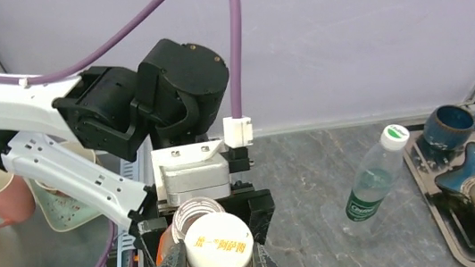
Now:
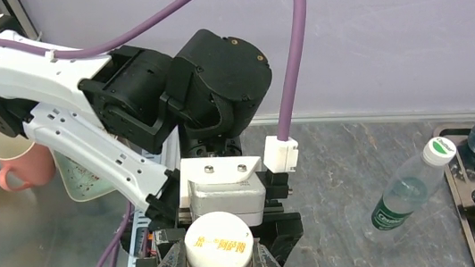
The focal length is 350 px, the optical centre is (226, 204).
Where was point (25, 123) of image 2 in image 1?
[3, 155]
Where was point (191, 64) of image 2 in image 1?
[156, 67]
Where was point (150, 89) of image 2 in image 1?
[120, 100]
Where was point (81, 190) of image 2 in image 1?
[63, 221]
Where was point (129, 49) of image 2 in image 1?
[97, 69]
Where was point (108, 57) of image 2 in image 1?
[78, 78]
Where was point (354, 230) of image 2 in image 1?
[333, 228]
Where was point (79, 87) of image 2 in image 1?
[53, 106]
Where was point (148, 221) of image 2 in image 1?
[132, 240]
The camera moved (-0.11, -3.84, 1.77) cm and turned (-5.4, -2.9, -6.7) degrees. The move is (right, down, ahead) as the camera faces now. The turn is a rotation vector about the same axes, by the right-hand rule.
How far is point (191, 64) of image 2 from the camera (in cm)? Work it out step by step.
Same point in image 1: (156, 67)
Lens distortion: small
With the camera's turn undone = (156, 67) rotated by (5.4, 2.9, 6.7) degrees = (191, 22)
Disparity in y = 22 - 64 = -42 px
Pixels from centre = 22 - 204 = -182 px
Depth = (focal length * move down - pixels from centre * move ahead) / disparity = (350 * (-3.84) - (-182) * 1.77) / (-42) = (-1344 - (-322.14)) / (-42) = -1021.86 / (-42) = 24.3 cm
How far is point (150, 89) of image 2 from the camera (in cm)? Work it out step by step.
Same point in image 1: (120, 100)
Lens distortion: small
With the camera's turn undone = (120, 100) rotated by (5.4, 2.9, 6.7) degrees = (151, 54)
Disparity in y = 54 - 89 = -35 px
Pixels from centre = 54 - 204 = -150 px
Depth = (focal length * move down - pixels from centre * move ahead) / disparity = (350 * (-3.84) - (-150) * 1.77) / (-35) = (-1344 - (-265.5)) / (-35) = -1078.5 / (-35) = 30.8 cm
